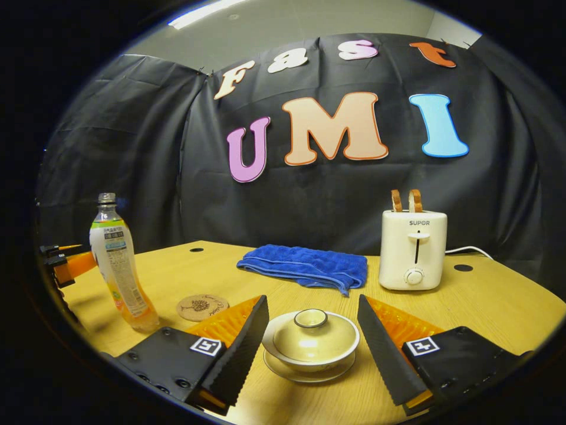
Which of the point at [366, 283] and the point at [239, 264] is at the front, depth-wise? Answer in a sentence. Comparing the point at [366, 283] and the point at [239, 264], the smaller distance from the camera belongs to the point at [366, 283].
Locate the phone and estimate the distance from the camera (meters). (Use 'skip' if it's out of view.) skip
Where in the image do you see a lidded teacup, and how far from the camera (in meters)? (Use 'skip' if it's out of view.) [311, 339], 0.12 metres
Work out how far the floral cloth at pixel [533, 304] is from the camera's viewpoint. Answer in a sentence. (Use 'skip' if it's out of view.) skip
